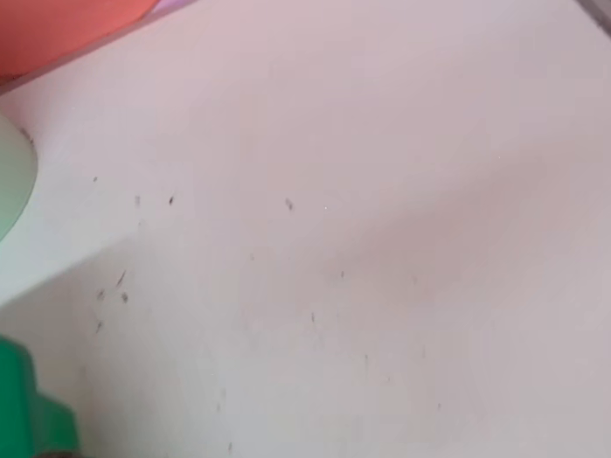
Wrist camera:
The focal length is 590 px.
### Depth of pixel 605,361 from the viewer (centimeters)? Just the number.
25.3

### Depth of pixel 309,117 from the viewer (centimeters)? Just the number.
35.5

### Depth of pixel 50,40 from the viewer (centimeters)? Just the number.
45.4

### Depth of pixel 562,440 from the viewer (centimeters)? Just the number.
24.5

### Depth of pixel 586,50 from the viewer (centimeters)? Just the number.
32.6

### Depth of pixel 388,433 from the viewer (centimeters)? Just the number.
26.6

